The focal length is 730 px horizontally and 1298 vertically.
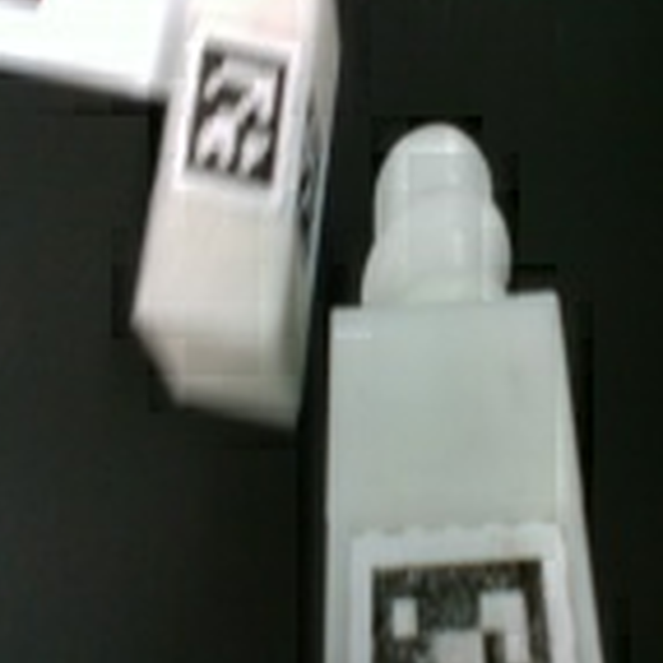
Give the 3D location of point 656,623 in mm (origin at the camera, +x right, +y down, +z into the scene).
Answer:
(74, 37, 159)

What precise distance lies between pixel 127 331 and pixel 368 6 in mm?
80

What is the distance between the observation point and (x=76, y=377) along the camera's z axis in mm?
185

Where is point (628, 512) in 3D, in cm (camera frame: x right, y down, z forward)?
(7.0, 2.4, 16.5)

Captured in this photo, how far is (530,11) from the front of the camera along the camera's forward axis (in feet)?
0.652

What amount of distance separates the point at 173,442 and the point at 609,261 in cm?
11.0

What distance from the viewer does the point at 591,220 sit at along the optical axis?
0.183 meters

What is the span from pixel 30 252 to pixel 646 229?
0.156 meters

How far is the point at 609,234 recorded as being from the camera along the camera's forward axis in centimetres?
18.2

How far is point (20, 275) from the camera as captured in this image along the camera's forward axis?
19.2cm

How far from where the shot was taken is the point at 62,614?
0.172 metres

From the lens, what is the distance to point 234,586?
0.557ft

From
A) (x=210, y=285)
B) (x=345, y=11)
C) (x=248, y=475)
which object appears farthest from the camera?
(x=345, y=11)

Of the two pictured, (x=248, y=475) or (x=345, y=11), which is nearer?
(x=248, y=475)

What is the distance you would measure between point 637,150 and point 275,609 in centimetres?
11.4

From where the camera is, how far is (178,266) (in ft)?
0.511

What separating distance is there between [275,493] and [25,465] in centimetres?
5.9

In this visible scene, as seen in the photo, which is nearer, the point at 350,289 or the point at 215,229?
the point at 215,229

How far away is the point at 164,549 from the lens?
173 mm

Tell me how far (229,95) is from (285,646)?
0.229 feet

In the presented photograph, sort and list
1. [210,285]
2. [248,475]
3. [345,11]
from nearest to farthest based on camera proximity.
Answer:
1. [210,285]
2. [248,475]
3. [345,11]

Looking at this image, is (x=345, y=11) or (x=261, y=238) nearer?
(x=261, y=238)

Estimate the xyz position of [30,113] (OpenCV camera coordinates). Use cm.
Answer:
(-7.8, -3.2, 20.3)
